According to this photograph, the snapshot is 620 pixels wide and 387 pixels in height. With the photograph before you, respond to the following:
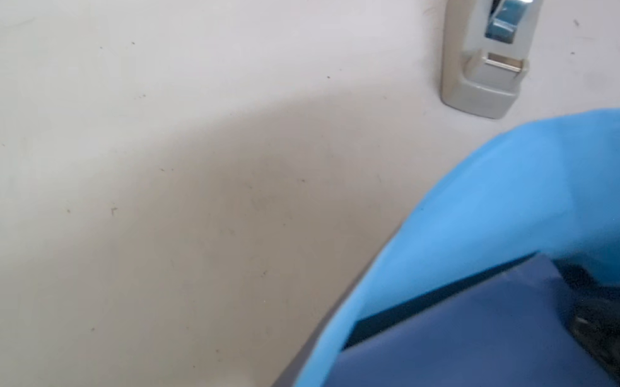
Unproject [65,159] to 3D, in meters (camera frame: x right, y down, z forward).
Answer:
(-0.169, -0.021, 0.281)

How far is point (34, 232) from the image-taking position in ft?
0.84

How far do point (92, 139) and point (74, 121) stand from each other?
0.02m

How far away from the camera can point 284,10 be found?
0.37 meters

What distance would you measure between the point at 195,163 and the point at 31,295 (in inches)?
5.10

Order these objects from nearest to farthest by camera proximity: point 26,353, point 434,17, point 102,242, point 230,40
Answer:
point 26,353 → point 102,242 → point 230,40 → point 434,17

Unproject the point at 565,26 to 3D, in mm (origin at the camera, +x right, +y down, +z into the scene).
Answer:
(225, -137, 409)

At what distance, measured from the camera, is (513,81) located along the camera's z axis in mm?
322

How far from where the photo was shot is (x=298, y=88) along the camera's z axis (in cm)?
33.5

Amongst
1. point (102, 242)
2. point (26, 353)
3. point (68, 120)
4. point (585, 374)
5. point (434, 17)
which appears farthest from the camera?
point (434, 17)

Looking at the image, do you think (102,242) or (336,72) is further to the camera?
(336,72)

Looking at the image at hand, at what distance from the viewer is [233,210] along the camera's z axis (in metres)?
0.28

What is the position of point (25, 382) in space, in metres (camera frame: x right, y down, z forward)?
(-0.164, 0.101, 0.221)

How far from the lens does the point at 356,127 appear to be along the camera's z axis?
328mm

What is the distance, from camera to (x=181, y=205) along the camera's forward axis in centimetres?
28.0

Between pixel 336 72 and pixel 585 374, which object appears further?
pixel 336 72

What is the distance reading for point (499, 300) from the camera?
16.8cm

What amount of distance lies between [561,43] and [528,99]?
74mm

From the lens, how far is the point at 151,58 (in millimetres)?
326

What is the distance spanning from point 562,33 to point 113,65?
38.3 centimetres

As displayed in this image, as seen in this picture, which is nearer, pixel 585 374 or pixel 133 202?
pixel 585 374

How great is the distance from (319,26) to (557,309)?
0.27 m

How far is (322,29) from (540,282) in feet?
0.85
